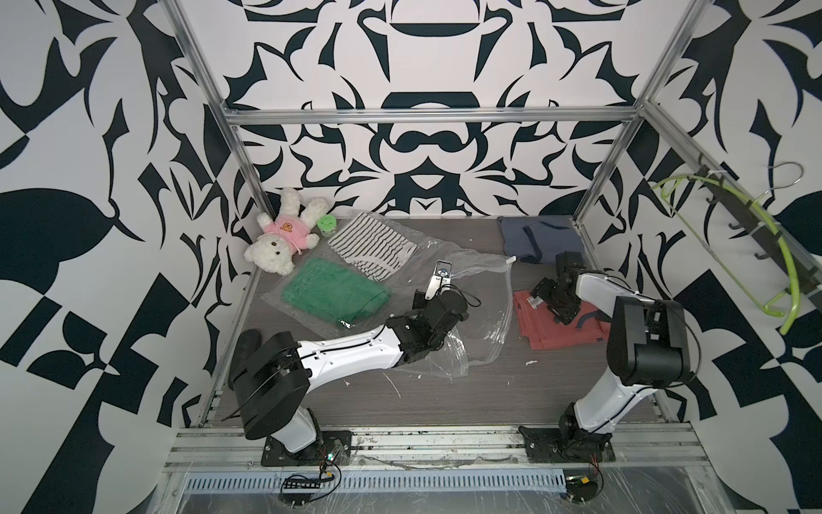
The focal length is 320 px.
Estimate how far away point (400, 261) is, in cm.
107.8
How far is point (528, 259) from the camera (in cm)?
108.6
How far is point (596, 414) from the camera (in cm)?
60.6
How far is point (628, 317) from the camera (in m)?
0.504
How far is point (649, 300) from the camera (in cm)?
53.1
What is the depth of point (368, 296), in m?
0.992
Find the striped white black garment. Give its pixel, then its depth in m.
(380, 251), 1.115 m
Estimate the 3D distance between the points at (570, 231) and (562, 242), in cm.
10.1
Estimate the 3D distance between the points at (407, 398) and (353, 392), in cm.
14.2
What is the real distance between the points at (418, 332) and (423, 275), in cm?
44.0
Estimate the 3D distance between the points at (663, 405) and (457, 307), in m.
0.713
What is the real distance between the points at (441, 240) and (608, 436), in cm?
68.4
